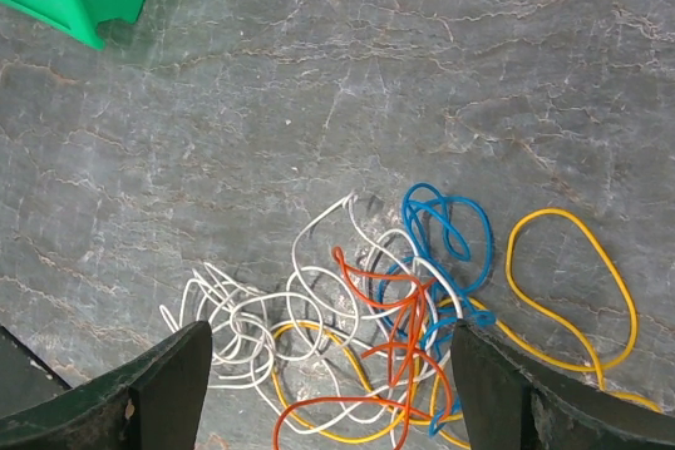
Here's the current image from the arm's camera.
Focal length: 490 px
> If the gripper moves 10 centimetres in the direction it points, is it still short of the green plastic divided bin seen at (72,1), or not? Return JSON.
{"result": true}
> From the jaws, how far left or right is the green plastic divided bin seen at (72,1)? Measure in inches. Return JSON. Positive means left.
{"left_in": 5.5}
